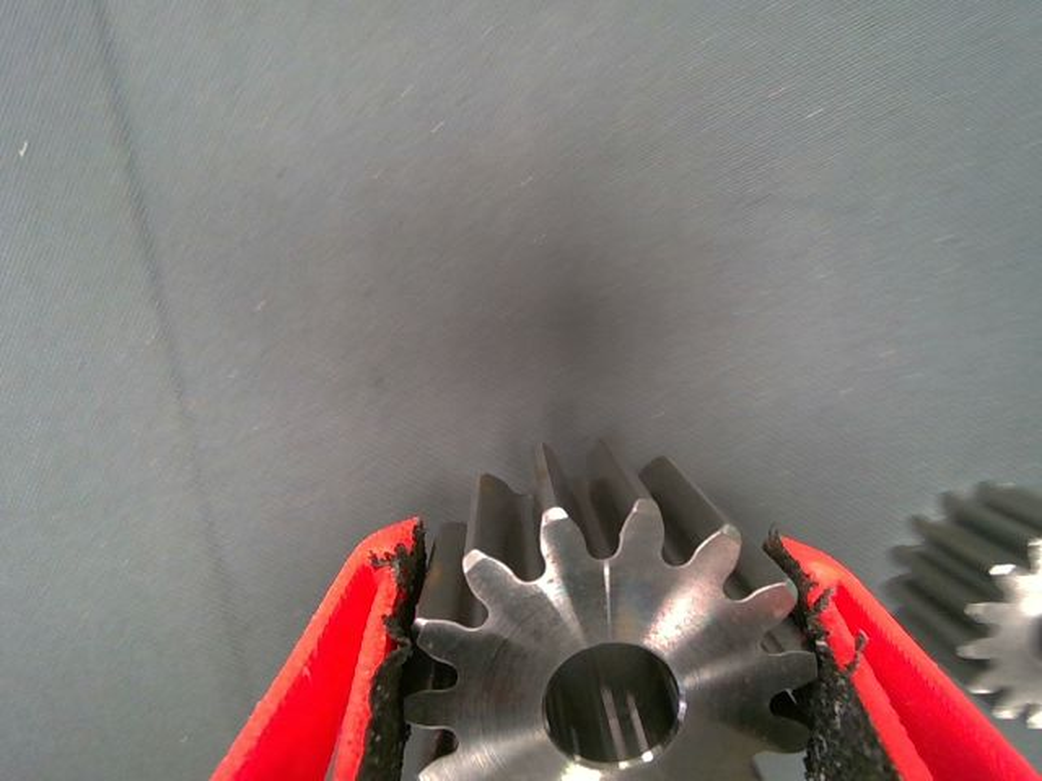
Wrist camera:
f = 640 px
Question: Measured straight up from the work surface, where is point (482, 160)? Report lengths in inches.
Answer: 0.0 in

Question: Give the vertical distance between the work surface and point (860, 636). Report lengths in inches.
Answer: 2.8 in

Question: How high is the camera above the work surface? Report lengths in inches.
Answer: 5.2 in

